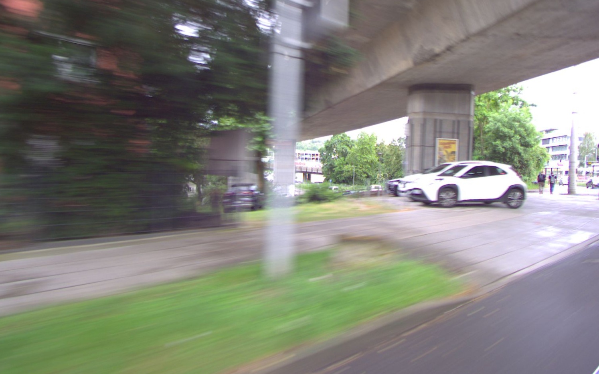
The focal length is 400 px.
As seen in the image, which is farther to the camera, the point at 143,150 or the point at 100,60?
the point at 143,150

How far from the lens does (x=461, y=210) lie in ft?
39.4

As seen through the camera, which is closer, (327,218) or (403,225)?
(403,225)

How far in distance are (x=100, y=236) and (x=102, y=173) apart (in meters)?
1.06

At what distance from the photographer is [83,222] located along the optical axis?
656 cm

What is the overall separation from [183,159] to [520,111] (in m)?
41.5

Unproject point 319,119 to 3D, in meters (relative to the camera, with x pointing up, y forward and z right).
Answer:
(7.27, 44.41, 2.27)

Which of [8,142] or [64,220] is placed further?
[64,220]

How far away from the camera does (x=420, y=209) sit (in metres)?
12.1

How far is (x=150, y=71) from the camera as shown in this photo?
6496mm

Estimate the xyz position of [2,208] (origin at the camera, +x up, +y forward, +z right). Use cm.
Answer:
(-34, 669, -497)

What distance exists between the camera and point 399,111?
125 feet

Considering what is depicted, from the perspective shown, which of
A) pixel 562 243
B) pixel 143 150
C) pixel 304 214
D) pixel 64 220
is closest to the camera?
pixel 64 220

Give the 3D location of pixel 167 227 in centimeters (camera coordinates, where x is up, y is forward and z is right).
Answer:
(-80, 828, -273)

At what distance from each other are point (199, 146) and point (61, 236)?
2961 millimetres

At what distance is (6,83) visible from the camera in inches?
215

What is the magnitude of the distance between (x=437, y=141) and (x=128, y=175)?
20.4 metres

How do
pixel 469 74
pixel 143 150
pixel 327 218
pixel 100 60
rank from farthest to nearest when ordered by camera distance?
pixel 469 74 > pixel 327 218 > pixel 143 150 > pixel 100 60

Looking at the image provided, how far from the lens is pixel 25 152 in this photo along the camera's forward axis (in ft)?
20.4

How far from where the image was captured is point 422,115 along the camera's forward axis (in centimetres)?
2358

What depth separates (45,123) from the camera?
19.6 ft

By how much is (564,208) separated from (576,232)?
17.1 ft

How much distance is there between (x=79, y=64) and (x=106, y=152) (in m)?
1.52
